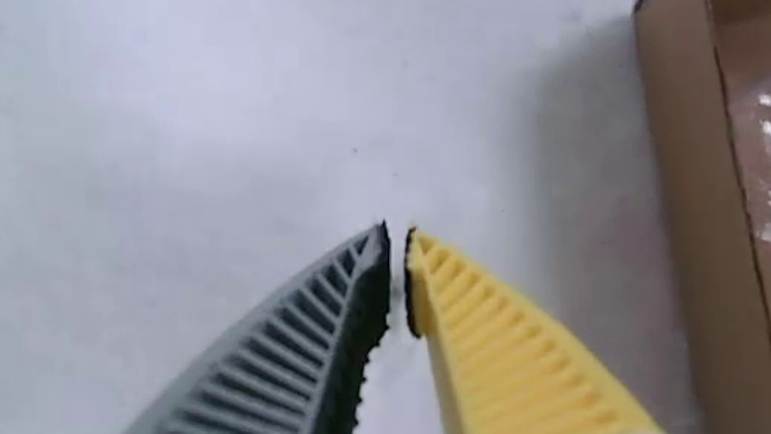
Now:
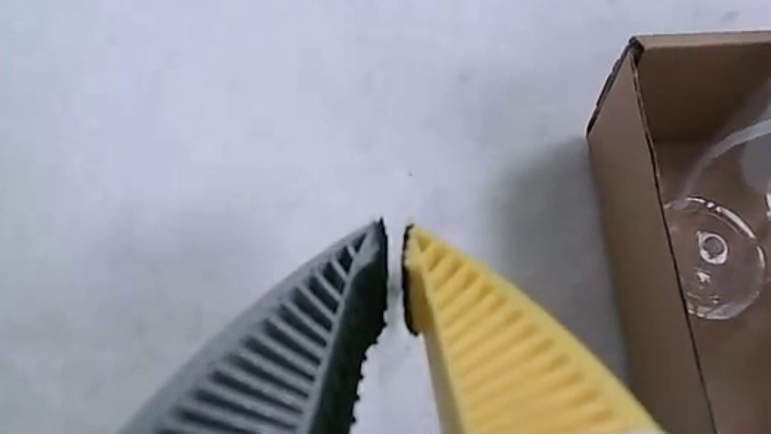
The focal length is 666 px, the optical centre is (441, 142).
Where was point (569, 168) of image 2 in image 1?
[610, 57]
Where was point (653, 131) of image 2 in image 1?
[718, 7]
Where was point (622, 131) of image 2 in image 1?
[681, 29]
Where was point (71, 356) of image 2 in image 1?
[67, 313]
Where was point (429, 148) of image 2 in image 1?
[440, 44]
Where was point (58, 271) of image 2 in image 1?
[35, 221]
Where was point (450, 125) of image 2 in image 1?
[463, 11]
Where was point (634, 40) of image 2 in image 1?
out of view
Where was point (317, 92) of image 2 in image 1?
out of view
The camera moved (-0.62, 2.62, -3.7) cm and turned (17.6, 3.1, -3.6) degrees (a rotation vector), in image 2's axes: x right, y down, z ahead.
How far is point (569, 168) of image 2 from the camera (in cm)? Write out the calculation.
In image 1: (610, 57)
Lens distortion: small
Without the rotation = (610, 57) rotated by (-17.6, -3.1, 3.6) degrees = (572, 273)
Parallax in y = 273 - 168 = 105 px
Pixels from centre = 273 - 142 = 131 px
Depth = (focal length * move down - pixels from centre * move ahead) / parallax = (666 * 2.62 - 131 * (-3.7)) / 105 = (1744.92 - (-484.7)) / 105 = 2229.62 / 105 = 21.2 cm
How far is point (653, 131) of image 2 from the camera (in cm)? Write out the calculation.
In image 1: (718, 7)
Lens distortion: small
Without the rotation = (718, 7) rotated by (-17.6, -3.1, 3.6) degrees = (675, 230)
Parallax in y = 230 - 131 = 99 px
Pixels from centre = 230 - 142 = 88 px
Depth = (focal length * move down - pixels from centre * move ahead) / parallax = (666 * 2.62 - 88 * (-3.7)) / 99 = (1744.92 - (-325.6)) / 99 = 2070.52 / 99 = 20.9 cm
